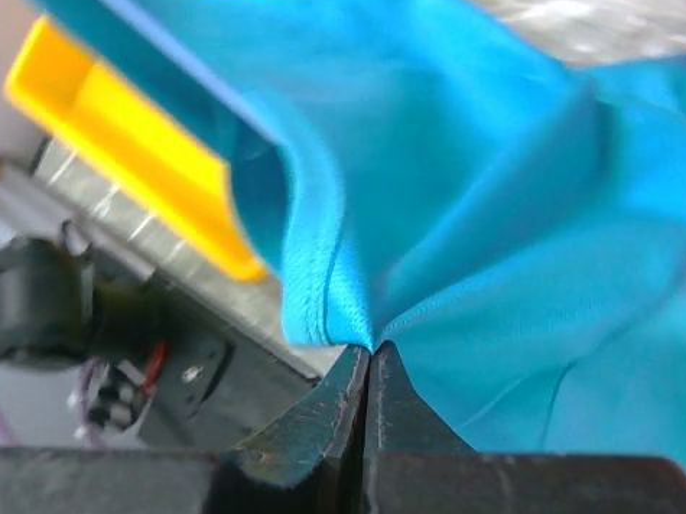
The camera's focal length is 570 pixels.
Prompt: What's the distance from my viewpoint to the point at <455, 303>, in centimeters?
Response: 17.7cm

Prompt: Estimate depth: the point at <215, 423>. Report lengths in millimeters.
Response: 456mm

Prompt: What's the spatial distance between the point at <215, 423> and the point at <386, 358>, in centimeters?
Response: 36.6cm

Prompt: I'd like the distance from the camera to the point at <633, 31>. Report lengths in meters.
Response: 0.354m

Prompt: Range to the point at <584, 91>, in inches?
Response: 10.8in

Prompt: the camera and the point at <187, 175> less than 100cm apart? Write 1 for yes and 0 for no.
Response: 1

